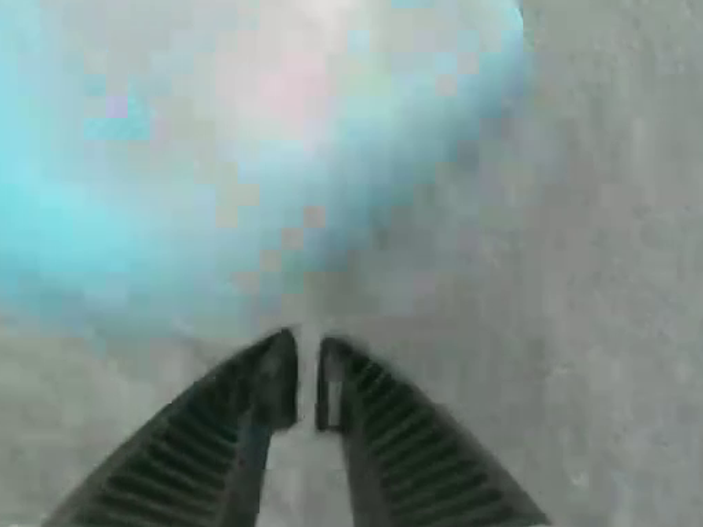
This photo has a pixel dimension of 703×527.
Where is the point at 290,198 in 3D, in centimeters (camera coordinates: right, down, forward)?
(-2.0, -2.2, 20.7)

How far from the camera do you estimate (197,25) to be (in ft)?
0.662

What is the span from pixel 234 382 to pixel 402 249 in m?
0.115

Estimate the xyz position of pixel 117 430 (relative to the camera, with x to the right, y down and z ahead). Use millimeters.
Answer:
(-70, 50, 187)

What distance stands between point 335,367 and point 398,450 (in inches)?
1.16

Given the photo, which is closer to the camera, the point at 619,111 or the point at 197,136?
the point at 197,136

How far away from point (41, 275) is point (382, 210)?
10.9cm

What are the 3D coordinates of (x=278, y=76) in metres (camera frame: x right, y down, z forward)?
(-0.025, -0.063, 0.209)

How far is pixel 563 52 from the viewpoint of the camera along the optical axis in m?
0.245

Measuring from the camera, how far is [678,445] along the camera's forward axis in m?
0.248

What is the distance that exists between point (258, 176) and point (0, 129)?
0.248ft

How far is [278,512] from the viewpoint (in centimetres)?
19.9

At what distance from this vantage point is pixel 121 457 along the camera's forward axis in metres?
0.092

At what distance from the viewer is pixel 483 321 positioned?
0.742 feet

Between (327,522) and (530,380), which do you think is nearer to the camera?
(327,522)

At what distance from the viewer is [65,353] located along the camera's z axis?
184 millimetres

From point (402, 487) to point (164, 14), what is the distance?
171mm

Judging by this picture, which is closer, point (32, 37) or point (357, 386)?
point (357, 386)

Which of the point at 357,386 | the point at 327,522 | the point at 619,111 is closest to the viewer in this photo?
the point at 357,386

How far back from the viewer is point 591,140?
24.6 cm

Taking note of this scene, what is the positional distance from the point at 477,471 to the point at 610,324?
6.81 inches

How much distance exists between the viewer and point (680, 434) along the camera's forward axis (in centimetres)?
24.8

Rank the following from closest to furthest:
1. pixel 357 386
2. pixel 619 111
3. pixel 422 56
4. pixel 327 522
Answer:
1. pixel 357 386
2. pixel 327 522
3. pixel 422 56
4. pixel 619 111
